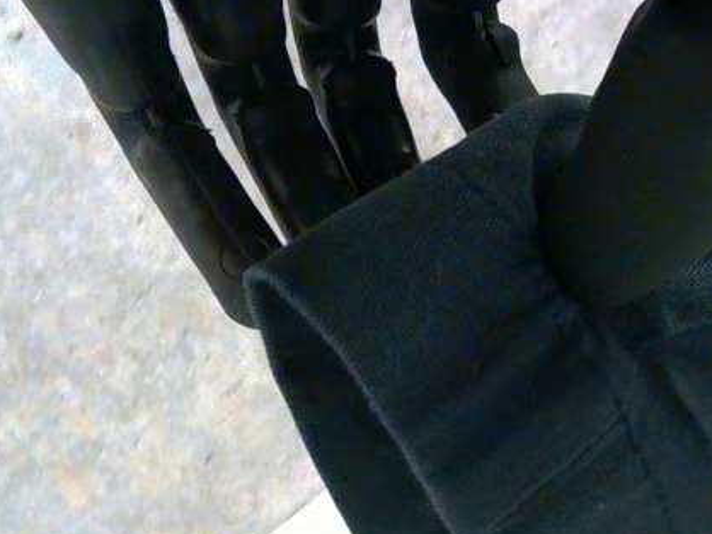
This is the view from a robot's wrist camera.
What distance is point column 91, row 398 from the camera at, in cm? Number only. 61.0
What depth would a depth sensor at the camera report for point column 149, row 264, in cm? Number only. 62.6
What's the distance between point column 91, row 398 and point column 149, row 264, in cm? Number only. 12.9
Order point column 578, row 82 and point column 234, row 359 by distance to the camera: which is closest? point column 234, row 359
